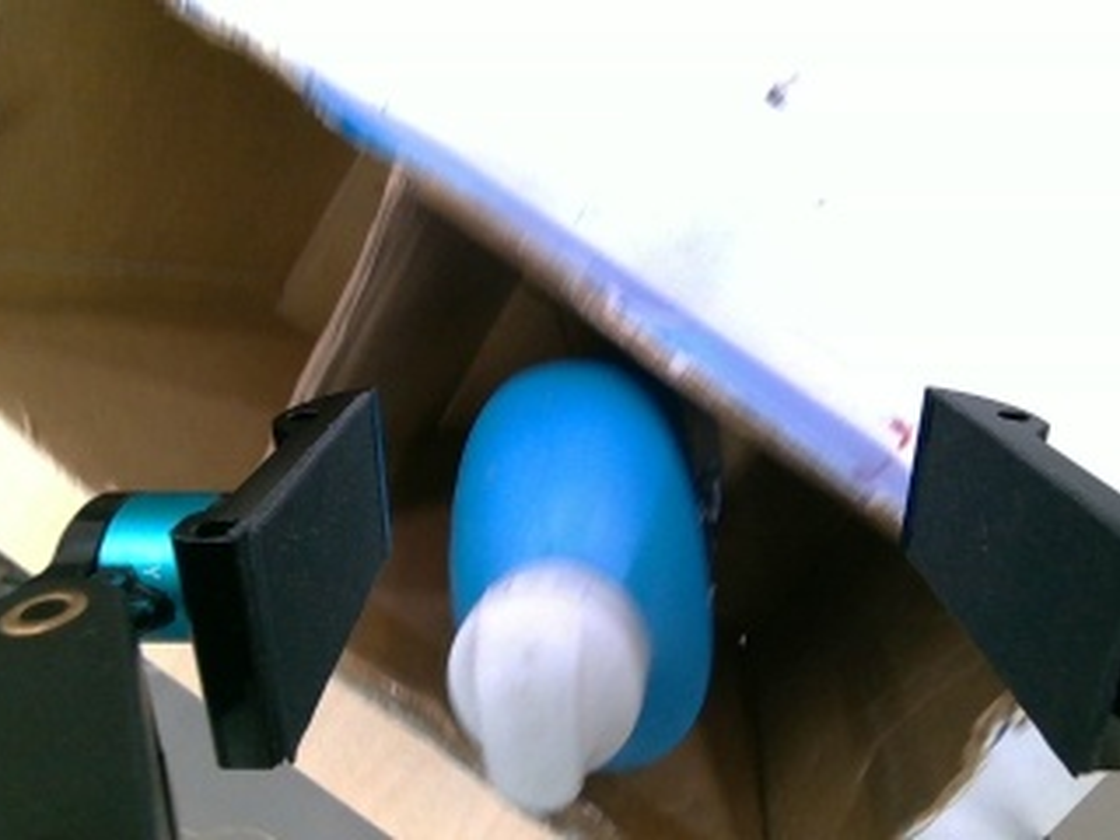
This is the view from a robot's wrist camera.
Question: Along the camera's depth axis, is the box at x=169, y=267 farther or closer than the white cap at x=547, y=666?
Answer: farther

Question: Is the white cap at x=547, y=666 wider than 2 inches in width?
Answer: no

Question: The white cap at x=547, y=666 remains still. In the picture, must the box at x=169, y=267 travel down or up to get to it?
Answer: down

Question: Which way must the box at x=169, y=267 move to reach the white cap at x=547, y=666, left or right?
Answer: right

